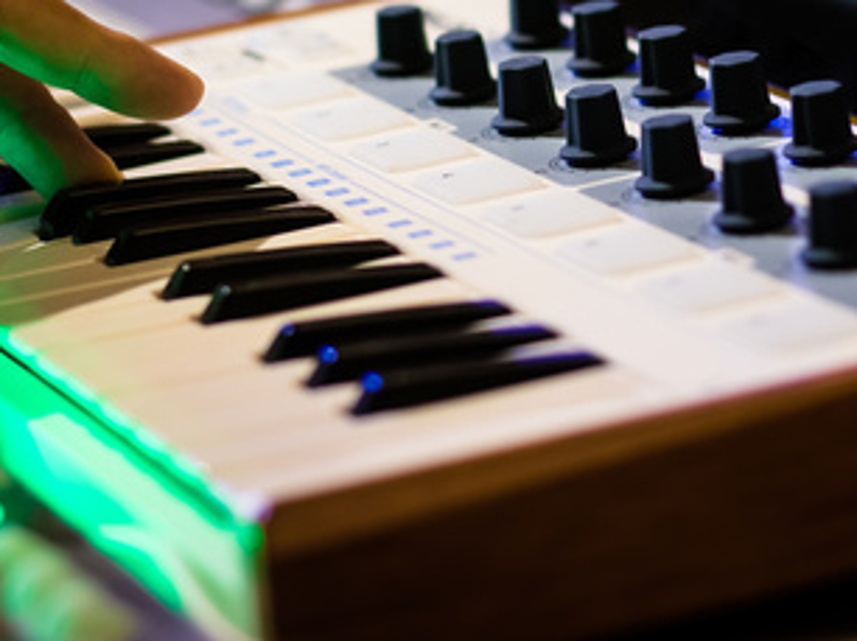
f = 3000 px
Question: Depth reading at the black piano key at (460, 379)?
Answer: 51.3 centimeters

